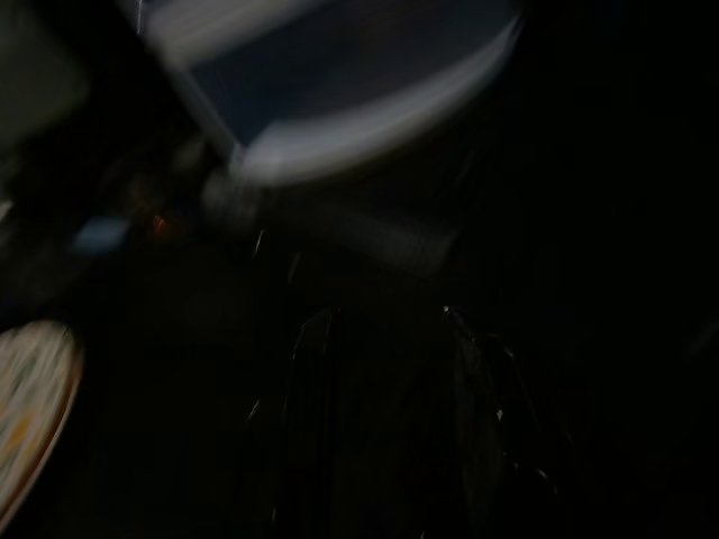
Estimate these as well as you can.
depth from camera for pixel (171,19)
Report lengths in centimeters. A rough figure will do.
Its depth is about 28 cm.

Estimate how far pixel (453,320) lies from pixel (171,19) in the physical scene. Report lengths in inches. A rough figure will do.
My estimate is 11 in.

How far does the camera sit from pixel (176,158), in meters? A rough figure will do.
0.41 m.

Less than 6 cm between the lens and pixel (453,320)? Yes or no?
no

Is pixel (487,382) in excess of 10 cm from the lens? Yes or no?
no

